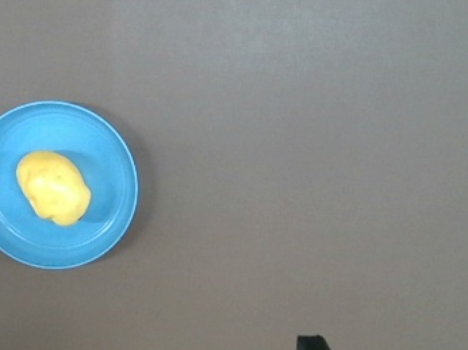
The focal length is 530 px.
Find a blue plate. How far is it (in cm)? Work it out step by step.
Pixel: (64, 127)
Edge pixels: (52, 102), (52, 268)
Size in pixels = 268 - 102 = 166 px
True size ≈ 19.7 cm
Distance = focal length * true size / size in pixels = 530 * 19.7 / 166 = 62.9 cm
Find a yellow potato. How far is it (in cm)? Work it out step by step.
Pixel: (53, 184)
Edge pixels: (33, 153), (76, 222)
Size in pixels = sqrt((76 - 33)^2 + (222 - 153)^2) = 81 px
True size ≈ 9.0 cm
Distance = focal length * true size / size in pixels = 530 * 9.0 / 81 = 58.9 cm
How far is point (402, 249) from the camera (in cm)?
63.6
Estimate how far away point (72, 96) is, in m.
0.607
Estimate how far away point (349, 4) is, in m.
0.589
